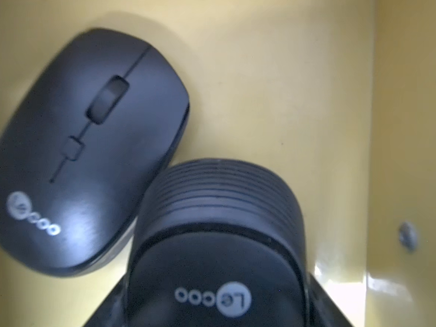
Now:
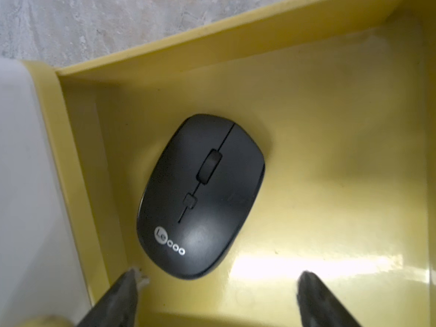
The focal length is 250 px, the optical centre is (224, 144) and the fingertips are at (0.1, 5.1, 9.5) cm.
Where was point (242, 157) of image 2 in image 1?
[158, 91]
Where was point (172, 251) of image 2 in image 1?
[37, 229]
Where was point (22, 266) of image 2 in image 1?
out of view
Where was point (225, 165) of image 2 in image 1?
[132, 99]
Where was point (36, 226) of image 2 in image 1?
out of view
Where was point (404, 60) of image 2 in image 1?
out of view
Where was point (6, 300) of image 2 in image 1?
out of view
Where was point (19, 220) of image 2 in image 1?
out of view
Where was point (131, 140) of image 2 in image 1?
out of view
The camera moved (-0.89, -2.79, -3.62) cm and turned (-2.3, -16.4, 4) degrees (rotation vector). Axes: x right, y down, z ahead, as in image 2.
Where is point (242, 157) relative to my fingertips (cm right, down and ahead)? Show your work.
In image 1: (158, 91)
Lens distortion: small
Without the rotation = (158, 91) rotated by (2.3, 16.4, -4) degrees = (227, 85)
Shift in y = 85 - 157 = -72 px
Pixels from centre = 85 - 144 = -59 px
Depth = (focal length × move down - pixels from centre × move ahead) / shift = (250 × (-2.79) - (-59) × (-3.62)) / (-72) = (-697.5 - 213.58) / (-72) = -911.08 / (-72) = 12.7 cm
Right of the camera = (x - centre x) × depth / focal length = (242 - 224) × 12.7 / 250 = 0.9 cm
Down from the camera = (y - centre y) × depth / focal length = (157 - 144) × 12.7 / 250 = 0.7 cm
From the fingertips = (right, down, depth) - fingertips = (0.9, 0.7, 12.7) - (0.1, 5.1, 9.5) = (0.8, -4.4, 3.2) cm
If I closed now, would that point be between the fingertips? no
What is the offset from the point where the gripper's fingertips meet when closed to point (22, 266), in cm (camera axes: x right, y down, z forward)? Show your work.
In image 1: out of view, so can't triangulate
Estimated depth ≈ 9.0 cm
Right of the camera ≈ -7.3 cm
Down from the camera ≈ 4.1 cm
From the fingertips = (right, down, depth) - fingertips = (-7.3, 4.1, 9.0) - (0.1, 5.1, 9.5) = (-7.4, -1.0, -0.5) cm
If I closed now, would that point be between the fingertips? no
